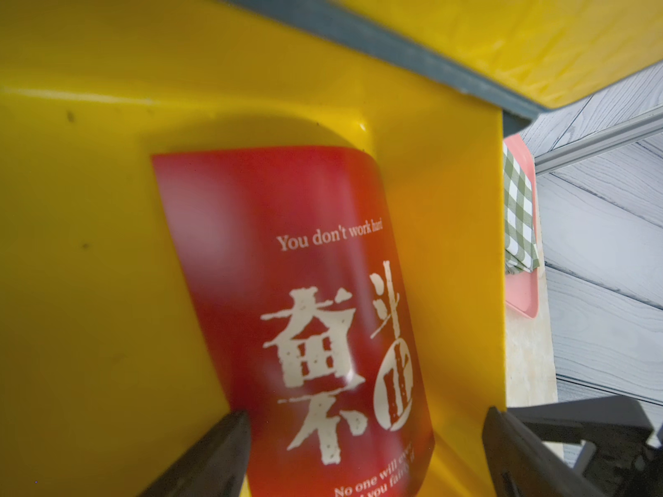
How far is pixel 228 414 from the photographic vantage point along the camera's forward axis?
9.0 centimetres

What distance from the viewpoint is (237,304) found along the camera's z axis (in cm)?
8.6

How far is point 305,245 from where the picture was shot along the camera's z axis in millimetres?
87

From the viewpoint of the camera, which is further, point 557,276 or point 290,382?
point 557,276

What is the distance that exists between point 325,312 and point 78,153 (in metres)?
0.074

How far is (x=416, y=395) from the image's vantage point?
107 mm

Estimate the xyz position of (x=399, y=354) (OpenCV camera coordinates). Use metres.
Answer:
(0.026, 0.038, 0.101)

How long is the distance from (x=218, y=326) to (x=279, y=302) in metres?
0.019

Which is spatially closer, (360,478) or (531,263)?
(360,478)

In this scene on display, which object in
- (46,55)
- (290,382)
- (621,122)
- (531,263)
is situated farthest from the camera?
(621,122)

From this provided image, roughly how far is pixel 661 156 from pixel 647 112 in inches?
2.98

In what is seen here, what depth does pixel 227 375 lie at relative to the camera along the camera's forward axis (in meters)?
0.089

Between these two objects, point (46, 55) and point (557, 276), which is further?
point (557, 276)

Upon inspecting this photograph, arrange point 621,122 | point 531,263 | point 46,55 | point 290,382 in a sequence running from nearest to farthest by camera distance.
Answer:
point 46,55 < point 290,382 < point 531,263 < point 621,122

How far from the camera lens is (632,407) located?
0.309 feet

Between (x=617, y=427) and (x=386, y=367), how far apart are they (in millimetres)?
89

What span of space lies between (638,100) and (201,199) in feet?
2.279

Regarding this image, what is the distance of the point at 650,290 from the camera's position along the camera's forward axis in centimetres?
42.2

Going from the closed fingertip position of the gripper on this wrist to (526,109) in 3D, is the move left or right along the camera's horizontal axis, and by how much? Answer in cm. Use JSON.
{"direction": "right", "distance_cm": 4.6}

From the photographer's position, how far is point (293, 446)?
8.8 cm

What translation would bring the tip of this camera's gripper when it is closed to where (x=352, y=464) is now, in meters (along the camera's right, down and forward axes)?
(-0.003, 0.012, -0.004)

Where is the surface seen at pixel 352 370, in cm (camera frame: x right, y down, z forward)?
(0.7, 3.8, 9.0)

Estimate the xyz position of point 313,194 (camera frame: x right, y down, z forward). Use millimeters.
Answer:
(-5, -15, 87)

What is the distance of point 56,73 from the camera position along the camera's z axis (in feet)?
0.231

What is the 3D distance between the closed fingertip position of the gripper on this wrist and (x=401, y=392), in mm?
18

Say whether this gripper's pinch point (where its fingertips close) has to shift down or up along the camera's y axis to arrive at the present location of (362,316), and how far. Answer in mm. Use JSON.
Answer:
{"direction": "up", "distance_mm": 33}
